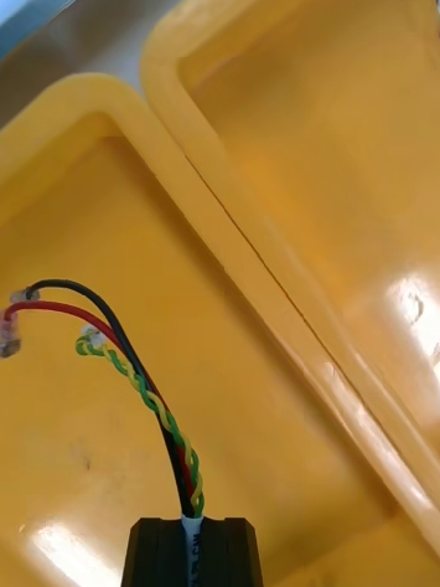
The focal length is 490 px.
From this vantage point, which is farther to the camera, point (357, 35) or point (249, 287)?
point (357, 35)

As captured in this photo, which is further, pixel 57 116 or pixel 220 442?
pixel 220 442

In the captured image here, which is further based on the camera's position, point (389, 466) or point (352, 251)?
point (352, 251)

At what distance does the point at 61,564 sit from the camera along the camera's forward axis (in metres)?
0.322

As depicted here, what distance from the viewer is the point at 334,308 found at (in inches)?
8.98

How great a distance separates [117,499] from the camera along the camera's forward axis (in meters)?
0.313

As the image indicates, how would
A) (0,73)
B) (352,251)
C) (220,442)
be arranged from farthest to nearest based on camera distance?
1. (220,442)
2. (352,251)
3. (0,73)

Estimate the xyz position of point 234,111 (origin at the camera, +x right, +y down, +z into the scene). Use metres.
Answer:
(0.008, -0.097, 0.261)

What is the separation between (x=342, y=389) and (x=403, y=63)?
17.3 cm

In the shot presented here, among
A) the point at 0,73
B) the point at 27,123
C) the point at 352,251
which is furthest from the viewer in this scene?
the point at 352,251

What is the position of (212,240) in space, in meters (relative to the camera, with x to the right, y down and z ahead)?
(-0.003, -0.023, 0.212)

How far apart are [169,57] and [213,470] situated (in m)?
0.240

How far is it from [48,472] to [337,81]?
11.28 inches

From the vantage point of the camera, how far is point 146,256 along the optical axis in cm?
27.7

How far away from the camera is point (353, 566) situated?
326mm

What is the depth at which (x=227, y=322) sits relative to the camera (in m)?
0.290

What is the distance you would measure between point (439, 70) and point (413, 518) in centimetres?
23.6

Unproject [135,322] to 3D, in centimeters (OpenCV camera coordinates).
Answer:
(-4.9, 1.7, 28.5)

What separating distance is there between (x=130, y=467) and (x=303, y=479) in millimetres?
112

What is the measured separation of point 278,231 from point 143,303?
4.00 inches

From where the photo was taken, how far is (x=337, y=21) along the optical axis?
0.254m

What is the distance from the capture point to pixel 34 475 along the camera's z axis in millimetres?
304

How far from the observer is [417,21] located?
257mm
